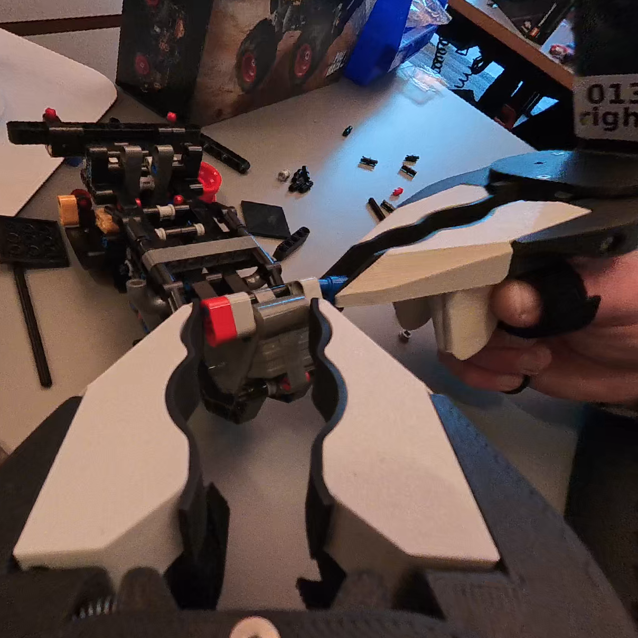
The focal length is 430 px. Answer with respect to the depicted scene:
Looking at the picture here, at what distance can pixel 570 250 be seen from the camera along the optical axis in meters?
0.17

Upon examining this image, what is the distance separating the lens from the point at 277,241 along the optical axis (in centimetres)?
30.1

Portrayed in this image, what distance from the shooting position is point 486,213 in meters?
0.21

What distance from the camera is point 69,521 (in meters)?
0.06

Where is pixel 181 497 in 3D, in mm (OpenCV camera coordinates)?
(-23, 30, 66)

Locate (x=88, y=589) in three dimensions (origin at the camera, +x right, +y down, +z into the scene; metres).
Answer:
(-0.033, 0.038, 0.053)

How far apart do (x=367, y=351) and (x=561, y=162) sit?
0.17 m

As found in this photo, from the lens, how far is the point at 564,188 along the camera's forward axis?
202mm

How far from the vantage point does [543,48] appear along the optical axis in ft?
4.88

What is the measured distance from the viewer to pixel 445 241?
17.3 cm

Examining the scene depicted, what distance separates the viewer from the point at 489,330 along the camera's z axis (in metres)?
0.20

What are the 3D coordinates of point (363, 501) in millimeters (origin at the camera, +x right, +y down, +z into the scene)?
(7, 30, 70)

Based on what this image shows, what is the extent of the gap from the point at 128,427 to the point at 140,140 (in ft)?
0.62

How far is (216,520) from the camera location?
169mm
